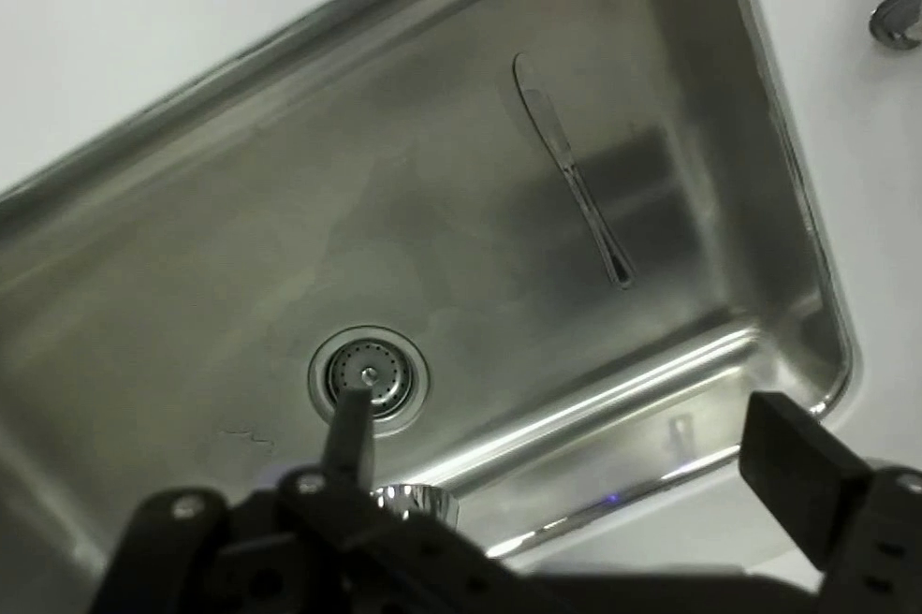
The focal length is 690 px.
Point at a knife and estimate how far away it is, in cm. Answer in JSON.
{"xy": [576, 173], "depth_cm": 58.2}
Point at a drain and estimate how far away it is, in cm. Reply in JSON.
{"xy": [370, 374], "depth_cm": 65.5}
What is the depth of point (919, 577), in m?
0.086
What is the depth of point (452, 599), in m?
0.082
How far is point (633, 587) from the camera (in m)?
0.093
